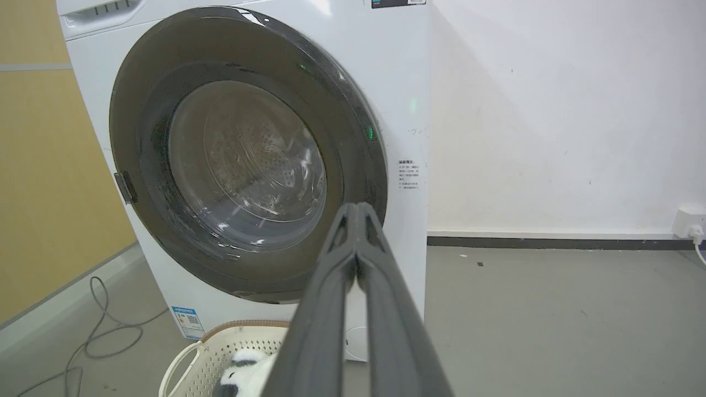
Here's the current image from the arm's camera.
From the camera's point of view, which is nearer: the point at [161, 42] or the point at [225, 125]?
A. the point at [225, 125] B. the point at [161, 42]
B.
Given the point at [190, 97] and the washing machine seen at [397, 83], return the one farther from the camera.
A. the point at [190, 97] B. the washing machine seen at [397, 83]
A.
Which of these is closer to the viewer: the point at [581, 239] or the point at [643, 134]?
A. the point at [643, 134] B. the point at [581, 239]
A.
